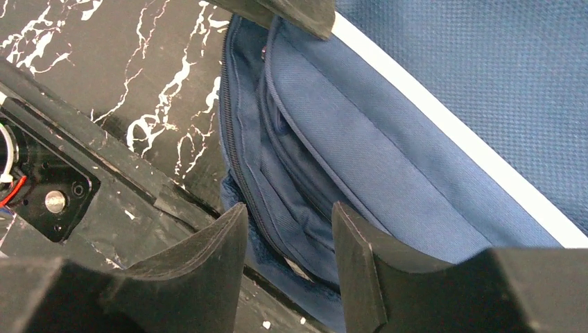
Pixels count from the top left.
Input: What left-right shift would put the TCP in line with the white reflective strip at (x=568, y=235)? In mm, please.
Output: Right by 124 millimeters.
Input: For alignment with the navy bag at (x=413, y=118), would you move the gripper left or right?
Output: Right.
Input: what's the forward distance to the navy bag at (x=413, y=118) from the fingertips along the gripper's axis
In mm, please.
Output: 24 millimeters.
